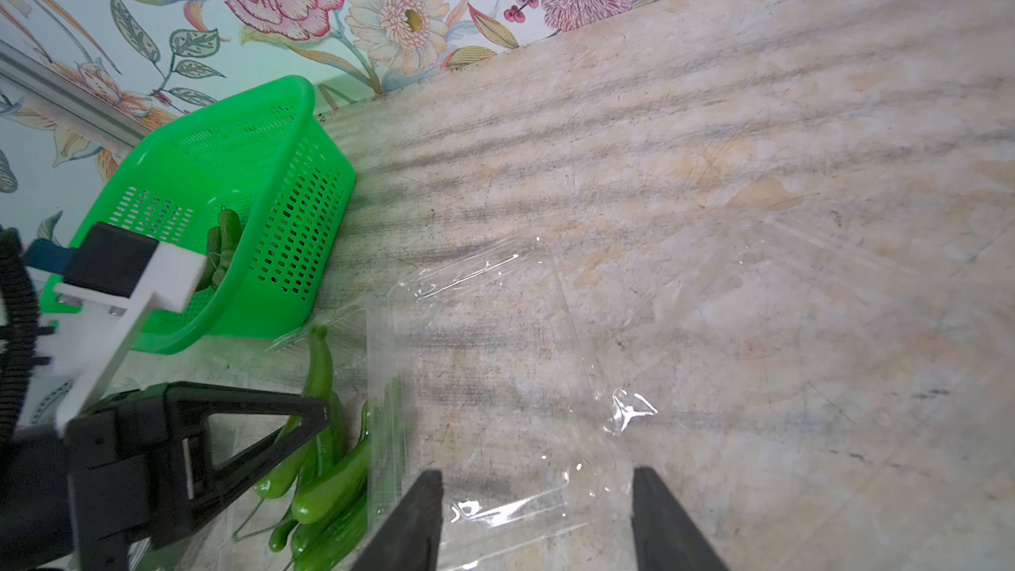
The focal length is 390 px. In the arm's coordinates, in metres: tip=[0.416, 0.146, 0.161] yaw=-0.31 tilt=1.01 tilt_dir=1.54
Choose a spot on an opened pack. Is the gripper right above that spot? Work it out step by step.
Opened pack: at (492, 330)
Spot straight below the gripper: (643, 500)
Offset right in the picture ≈ -0.103 m
Offset up in the picture ≈ 0.108 m
Picture right, in the arm's axes = (cos(yaw), sin(yaw)) = (cos(-0.31), sin(-0.31)) = (0.952, -0.305)
Picture up, in the arm's axes = (-sin(yaw), cos(yaw)) = (0.305, 0.952)
Move = offset right × picture right + offset up × picture up = -0.103 × (0.952, -0.305) + 0.108 × (0.305, 0.952) = (-0.065, 0.134) m
New position = tip + move = (0.416, 0.146) + (-0.065, 0.134) = (0.351, 0.280) m
Distance to move = √((-0.065)² + 0.134²) = 0.149 m
Lined up (within 0.02 m)? 0.149 ≥ 0.02, so no
